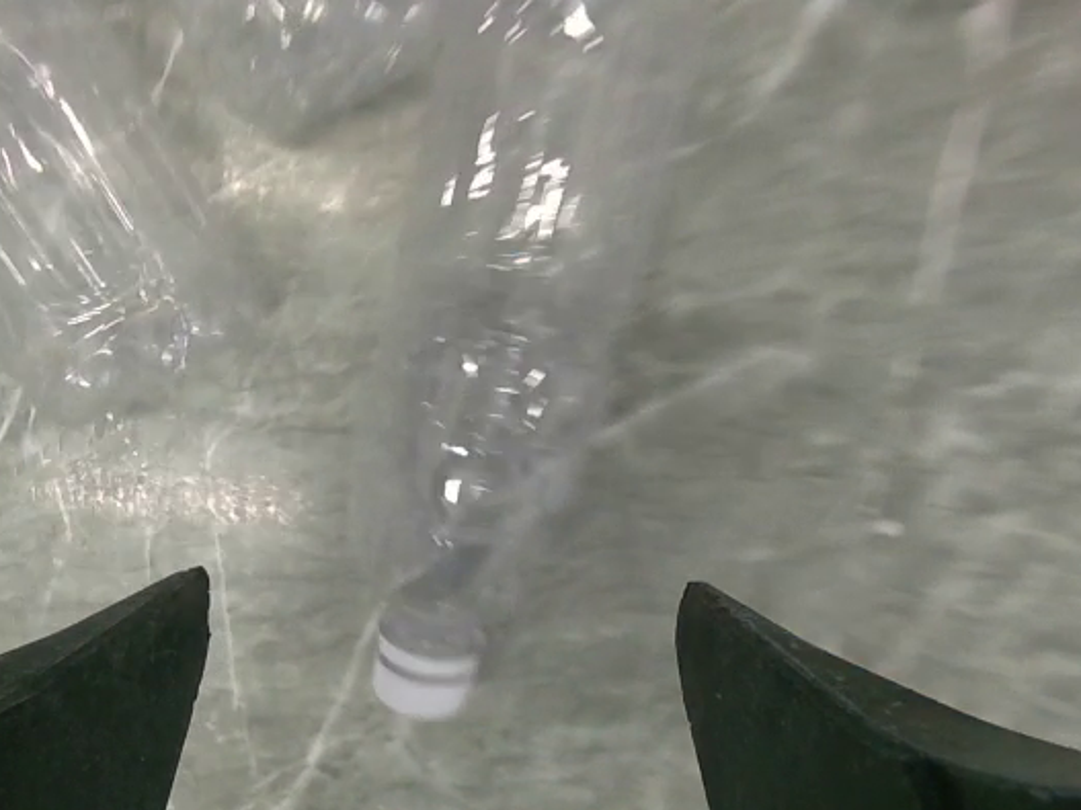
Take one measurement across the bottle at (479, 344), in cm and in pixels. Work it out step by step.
Physical span ≈ 6.8 cm
Edge pixels: (399, 329), (611, 371)
Span in pixels = √((611 − 399)² + (371 − 329)²) = 216 px
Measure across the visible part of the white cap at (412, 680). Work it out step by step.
Physical span ≈ 2.8 cm
Edge pixels: (374, 673), (469, 691)
Span in pixels = √((469 − 374)² + (691 − 673)²) = 97 px
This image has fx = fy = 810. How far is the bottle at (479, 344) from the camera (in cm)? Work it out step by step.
Depth = focal length × physical span / span in pixels = 810 × 6.8 / 216 = 25.5 cm
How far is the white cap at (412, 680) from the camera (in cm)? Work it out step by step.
Depth = focal length × physical span / span in pixels = 810 × 2.8 / 97 = 23.4 cm
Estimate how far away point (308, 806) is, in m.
0.292
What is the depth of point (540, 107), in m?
0.233
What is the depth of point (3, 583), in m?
0.258
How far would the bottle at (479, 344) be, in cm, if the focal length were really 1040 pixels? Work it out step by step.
Depth = focal length × physical span / span in pixels = 1040 × 6.8 / 216 = 32.7 cm
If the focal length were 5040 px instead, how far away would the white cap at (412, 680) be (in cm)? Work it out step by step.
Depth = focal length × physical span / span in pixels = 5040 × 2.8 / 97 = 145.5 cm
